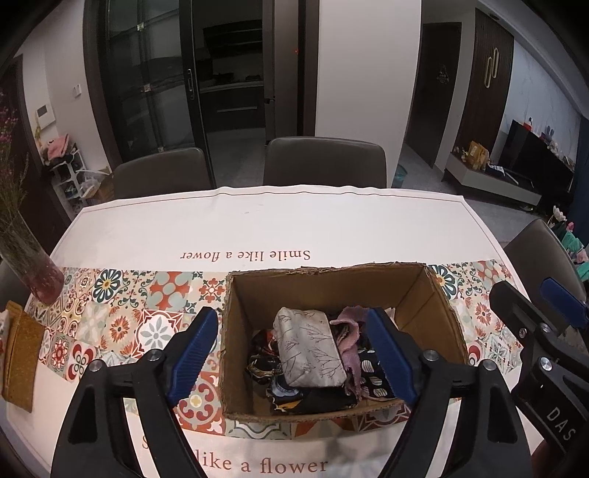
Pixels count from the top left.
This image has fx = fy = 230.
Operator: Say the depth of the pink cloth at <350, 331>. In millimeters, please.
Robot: I'd say 262 mm.
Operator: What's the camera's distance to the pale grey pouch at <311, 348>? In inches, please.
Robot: That's 9.1 in.
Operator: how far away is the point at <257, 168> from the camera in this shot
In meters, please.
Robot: Looks like 2.154 m.
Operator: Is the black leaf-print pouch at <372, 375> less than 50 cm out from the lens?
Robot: yep
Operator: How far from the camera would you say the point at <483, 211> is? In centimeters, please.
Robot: 186.0 cm or so.
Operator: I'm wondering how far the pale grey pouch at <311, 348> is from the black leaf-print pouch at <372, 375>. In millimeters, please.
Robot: Estimated: 90 mm.
